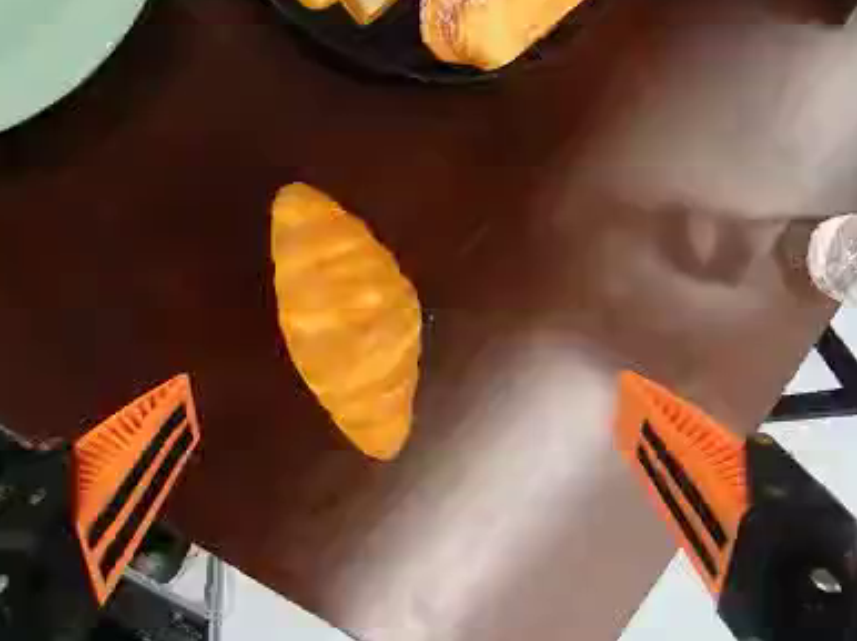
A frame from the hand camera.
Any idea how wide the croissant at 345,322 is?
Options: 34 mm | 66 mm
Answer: 66 mm
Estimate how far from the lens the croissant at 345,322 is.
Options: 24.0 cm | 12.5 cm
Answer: 24.0 cm
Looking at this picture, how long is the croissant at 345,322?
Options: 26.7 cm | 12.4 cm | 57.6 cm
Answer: 12.4 cm
